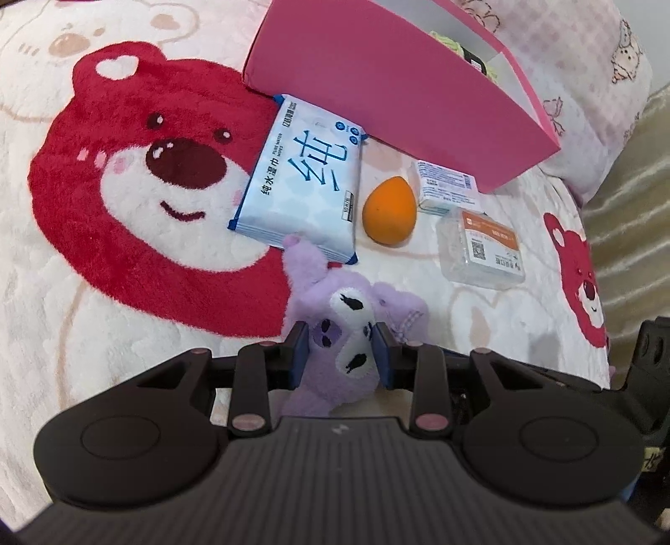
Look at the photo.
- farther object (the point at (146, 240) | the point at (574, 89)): point at (574, 89)
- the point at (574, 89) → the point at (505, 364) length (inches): 21
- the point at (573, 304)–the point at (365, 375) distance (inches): 15
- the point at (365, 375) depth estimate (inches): 6
